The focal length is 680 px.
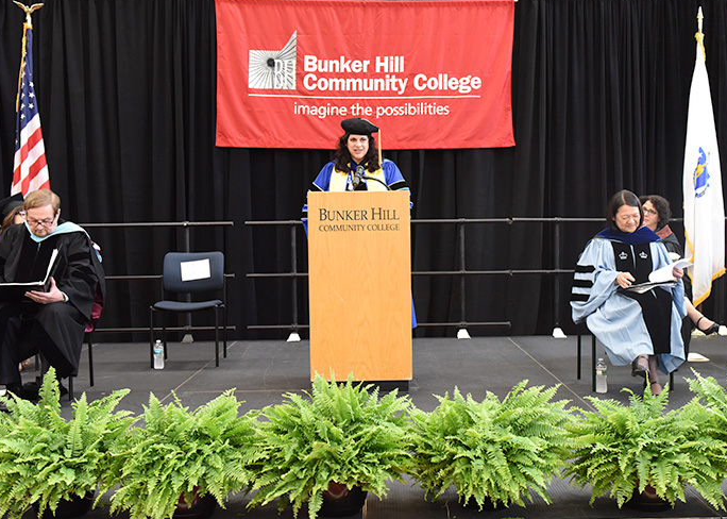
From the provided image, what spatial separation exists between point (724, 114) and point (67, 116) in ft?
18.6

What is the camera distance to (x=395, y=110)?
566 cm

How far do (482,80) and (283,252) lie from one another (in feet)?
7.32

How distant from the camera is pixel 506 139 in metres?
5.71

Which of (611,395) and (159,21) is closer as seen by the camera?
(611,395)

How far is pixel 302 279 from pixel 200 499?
3.78 m

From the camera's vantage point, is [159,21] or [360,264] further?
[159,21]

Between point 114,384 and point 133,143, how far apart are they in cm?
240

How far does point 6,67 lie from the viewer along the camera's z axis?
5691 mm

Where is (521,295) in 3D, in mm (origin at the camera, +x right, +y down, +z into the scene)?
(1379, 311, 5899)

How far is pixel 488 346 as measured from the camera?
5283mm

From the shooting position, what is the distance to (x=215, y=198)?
5734 millimetres

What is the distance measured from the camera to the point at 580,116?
585 centimetres

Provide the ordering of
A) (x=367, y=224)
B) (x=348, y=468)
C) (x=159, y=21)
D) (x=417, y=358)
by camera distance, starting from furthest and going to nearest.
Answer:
(x=159, y=21), (x=417, y=358), (x=367, y=224), (x=348, y=468)

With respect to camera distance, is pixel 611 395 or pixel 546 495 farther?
pixel 611 395

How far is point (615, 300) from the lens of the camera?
150 inches

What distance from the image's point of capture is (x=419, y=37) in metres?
5.63

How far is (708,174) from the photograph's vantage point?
16.7 ft

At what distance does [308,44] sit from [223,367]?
2.76m

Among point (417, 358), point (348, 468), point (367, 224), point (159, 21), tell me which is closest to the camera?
point (348, 468)

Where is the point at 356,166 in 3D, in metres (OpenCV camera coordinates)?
(-0.04, -0.57, 4.12)

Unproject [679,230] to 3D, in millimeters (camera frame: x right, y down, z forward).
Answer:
(2804, -259, 5983)

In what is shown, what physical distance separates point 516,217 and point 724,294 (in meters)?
1.96
